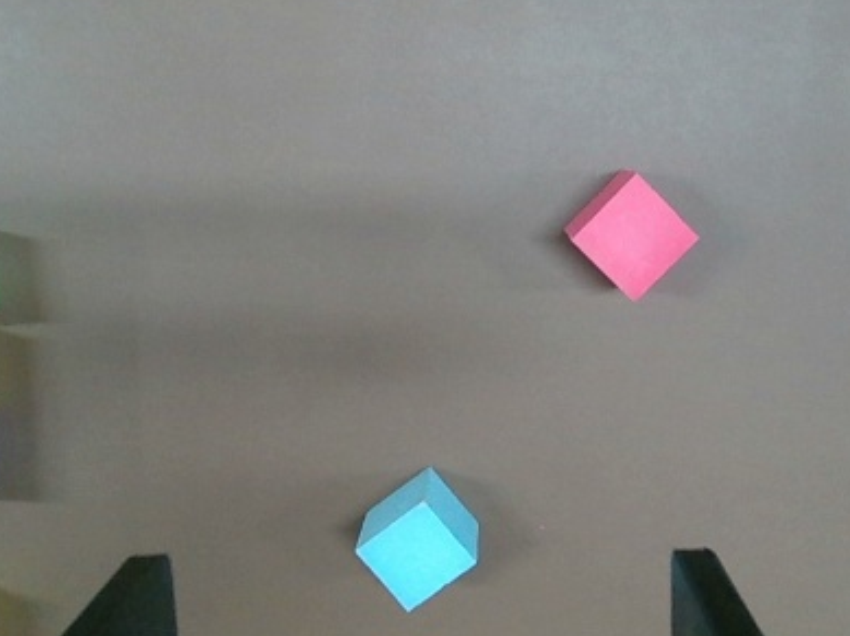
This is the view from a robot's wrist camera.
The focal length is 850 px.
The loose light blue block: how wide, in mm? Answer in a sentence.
A gripper closing on the loose light blue block needs an opening of about 79 millimetres.

